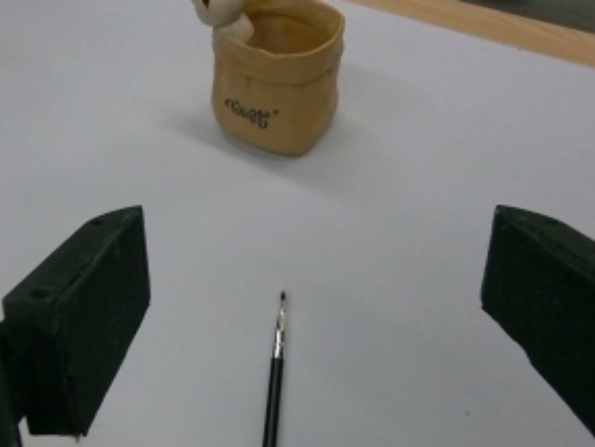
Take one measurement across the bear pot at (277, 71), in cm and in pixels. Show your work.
Physical size ≈ 7.2 cm
Opposite edges: (215, 68), (334, 78)
Apparent size = sqrt((334 - 215)^2 + (78 - 68)^2) = 119 px
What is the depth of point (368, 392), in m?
0.20
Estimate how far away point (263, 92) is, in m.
0.26
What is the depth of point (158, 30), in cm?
40.7
